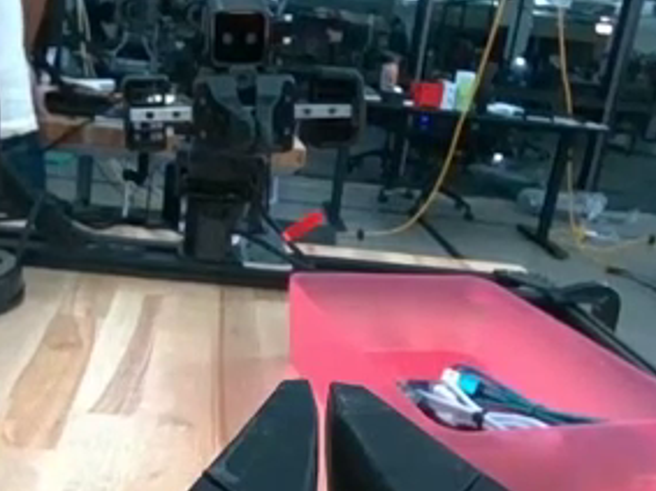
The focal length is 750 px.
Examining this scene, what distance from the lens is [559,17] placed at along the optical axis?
4.499m

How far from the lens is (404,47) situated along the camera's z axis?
14.681 ft

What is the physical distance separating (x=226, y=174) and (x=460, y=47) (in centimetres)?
404.5

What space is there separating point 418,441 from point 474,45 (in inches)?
184.12

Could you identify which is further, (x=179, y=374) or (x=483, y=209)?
(x=483, y=209)

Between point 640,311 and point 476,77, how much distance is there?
1.613 meters

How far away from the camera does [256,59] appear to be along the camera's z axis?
0.590 meters

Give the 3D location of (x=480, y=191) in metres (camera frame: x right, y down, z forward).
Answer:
(1.003, -0.354, 5.192)

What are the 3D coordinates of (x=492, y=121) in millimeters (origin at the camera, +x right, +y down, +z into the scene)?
(965, -729, 4670)

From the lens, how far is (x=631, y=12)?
4.514 meters

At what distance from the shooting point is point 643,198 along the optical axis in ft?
16.575

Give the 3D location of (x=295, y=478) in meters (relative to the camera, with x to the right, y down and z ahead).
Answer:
(-0.003, 0.023, 0.074)

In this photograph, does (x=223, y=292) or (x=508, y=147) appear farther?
(x=508, y=147)

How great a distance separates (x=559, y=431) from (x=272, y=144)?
0.984ft

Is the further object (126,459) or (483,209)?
(483,209)

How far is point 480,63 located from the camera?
4.549 meters

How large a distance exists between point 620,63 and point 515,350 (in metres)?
4.424

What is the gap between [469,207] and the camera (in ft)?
17.517

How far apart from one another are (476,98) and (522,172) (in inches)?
28.38

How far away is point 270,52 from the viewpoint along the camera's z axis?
0.588 m

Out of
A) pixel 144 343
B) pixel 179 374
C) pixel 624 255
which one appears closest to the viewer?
pixel 179 374

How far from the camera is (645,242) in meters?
5.069

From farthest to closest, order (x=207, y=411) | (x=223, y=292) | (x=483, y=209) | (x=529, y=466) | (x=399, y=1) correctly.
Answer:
1. (x=483, y=209)
2. (x=399, y=1)
3. (x=223, y=292)
4. (x=207, y=411)
5. (x=529, y=466)
